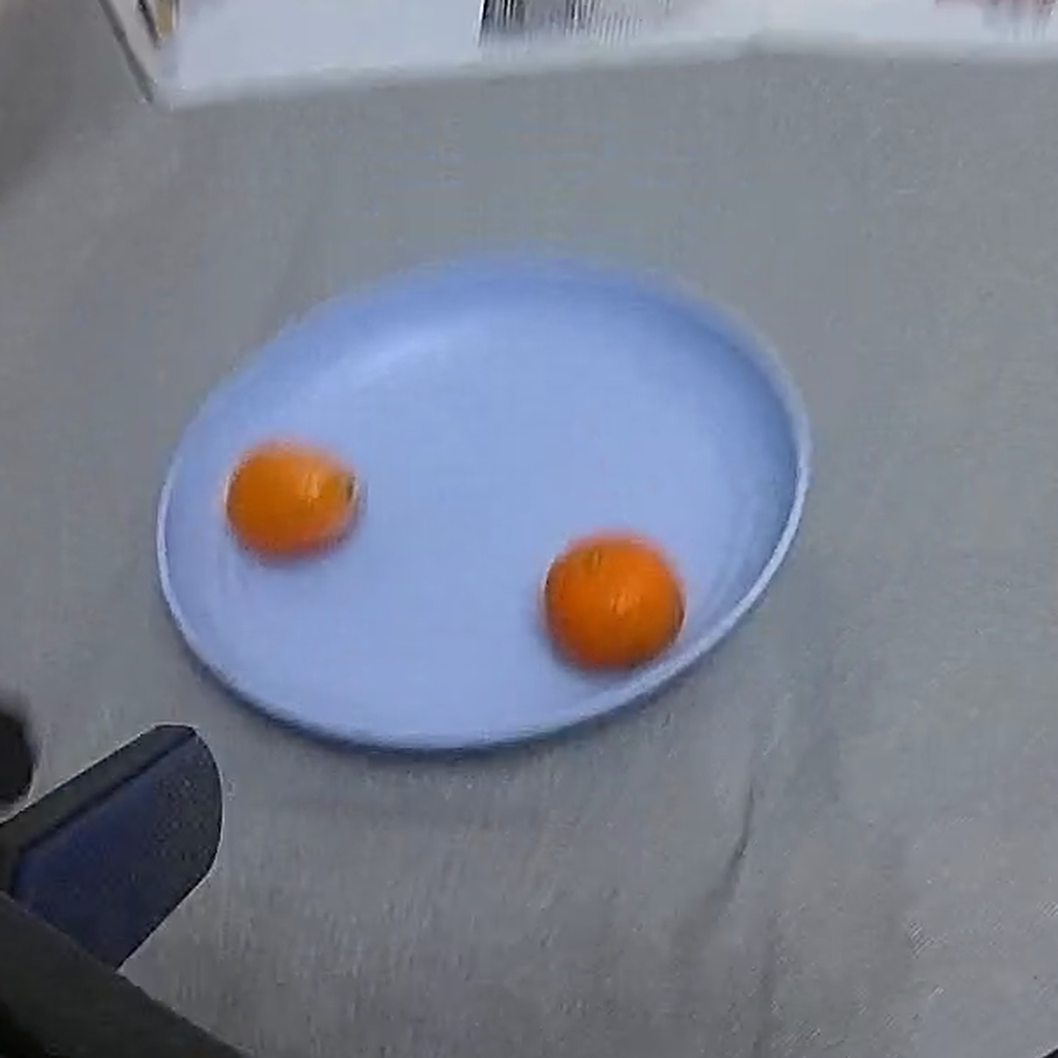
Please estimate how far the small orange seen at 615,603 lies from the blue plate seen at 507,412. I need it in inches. Straight line: 4.2 inches.
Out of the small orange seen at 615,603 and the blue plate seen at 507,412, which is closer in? The small orange, I think.
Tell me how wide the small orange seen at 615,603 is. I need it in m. About 0.038 meters across.
